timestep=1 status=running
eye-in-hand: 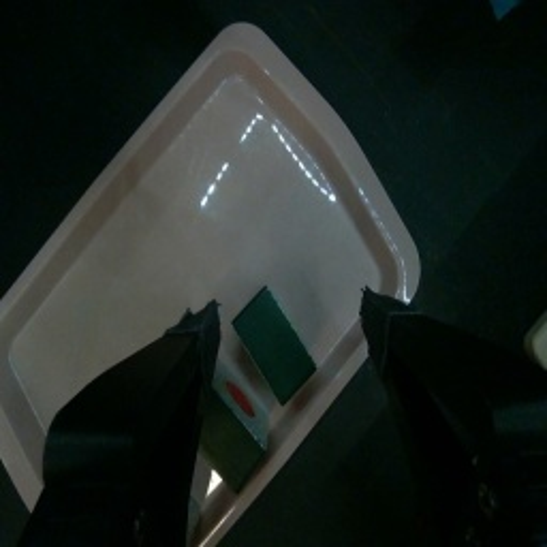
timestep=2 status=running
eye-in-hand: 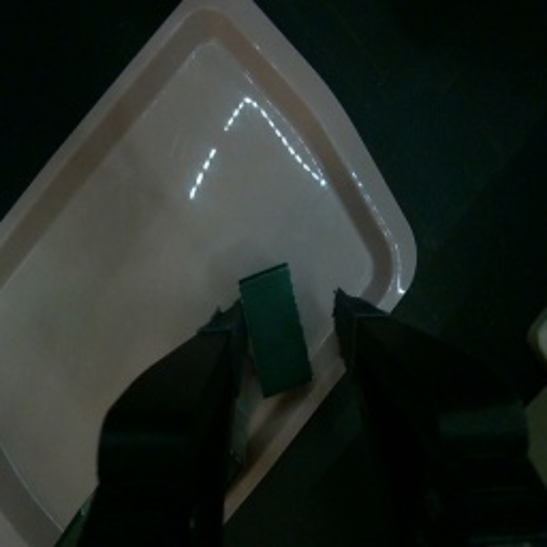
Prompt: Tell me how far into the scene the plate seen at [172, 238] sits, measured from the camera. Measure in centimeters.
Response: Depth: 19 centimetres.

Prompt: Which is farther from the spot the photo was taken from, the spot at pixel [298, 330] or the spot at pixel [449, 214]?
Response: That would be the spot at pixel [449, 214].

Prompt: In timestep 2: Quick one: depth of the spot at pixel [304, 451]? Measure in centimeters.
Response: It's about 18 centimetres away.

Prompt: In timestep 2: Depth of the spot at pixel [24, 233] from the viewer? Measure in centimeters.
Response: 19 centimetres.

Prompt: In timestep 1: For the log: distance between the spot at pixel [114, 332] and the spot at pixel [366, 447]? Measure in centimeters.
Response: My estimate is 17 centimetres.

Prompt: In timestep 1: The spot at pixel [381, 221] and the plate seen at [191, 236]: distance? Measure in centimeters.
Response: Somewhere around 12 centimetres.

